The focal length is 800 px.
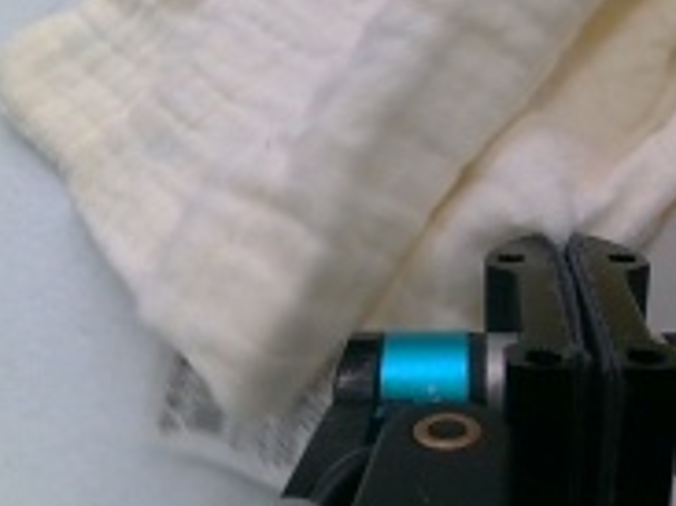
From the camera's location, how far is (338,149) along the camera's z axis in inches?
5.32

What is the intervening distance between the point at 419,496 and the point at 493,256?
0.05m

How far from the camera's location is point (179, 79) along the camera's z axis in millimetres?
194

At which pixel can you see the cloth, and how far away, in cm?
(437, 60), 14.2 cm

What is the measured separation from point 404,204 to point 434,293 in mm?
16

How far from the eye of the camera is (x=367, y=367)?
0.286 feet

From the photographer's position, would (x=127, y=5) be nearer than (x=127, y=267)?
No

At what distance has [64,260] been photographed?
0.19m

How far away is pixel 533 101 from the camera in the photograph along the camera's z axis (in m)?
0.15

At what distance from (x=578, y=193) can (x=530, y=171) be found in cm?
1.0

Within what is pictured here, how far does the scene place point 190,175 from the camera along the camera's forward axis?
17.5 cm

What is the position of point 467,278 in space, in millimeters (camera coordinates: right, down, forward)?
(22, 4, 136)

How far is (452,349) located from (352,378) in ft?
0.04

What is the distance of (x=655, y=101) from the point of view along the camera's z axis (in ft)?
0.51

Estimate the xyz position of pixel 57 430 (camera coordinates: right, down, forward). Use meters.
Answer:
(-0.054, 0.035, 0.169)

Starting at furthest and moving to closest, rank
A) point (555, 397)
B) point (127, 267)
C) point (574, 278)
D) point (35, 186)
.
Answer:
1. point (35, 186)
2. point (127, 267)
3. point (574, 278)
4. point (555, 397)

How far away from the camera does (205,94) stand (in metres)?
0.19

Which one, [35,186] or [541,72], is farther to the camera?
[35,186]
